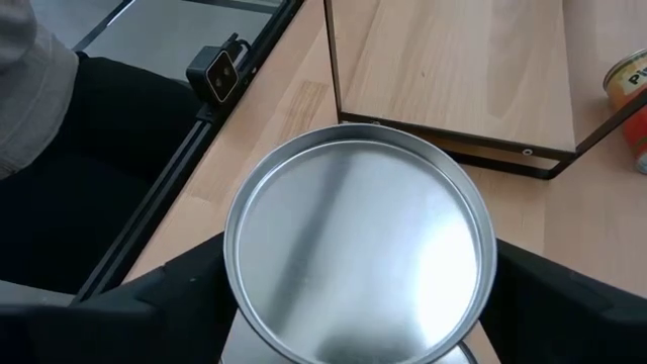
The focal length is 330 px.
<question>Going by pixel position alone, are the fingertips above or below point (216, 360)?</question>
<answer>above</answer>
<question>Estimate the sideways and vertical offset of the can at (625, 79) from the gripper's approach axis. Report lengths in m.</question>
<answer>right 0.27 and up 0.04</answer>
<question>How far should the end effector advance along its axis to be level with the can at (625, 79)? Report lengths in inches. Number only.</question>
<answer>9</answer>
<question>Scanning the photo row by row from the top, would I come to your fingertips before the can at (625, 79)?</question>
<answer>no</answer>
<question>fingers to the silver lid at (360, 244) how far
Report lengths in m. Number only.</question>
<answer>0.02</answer>
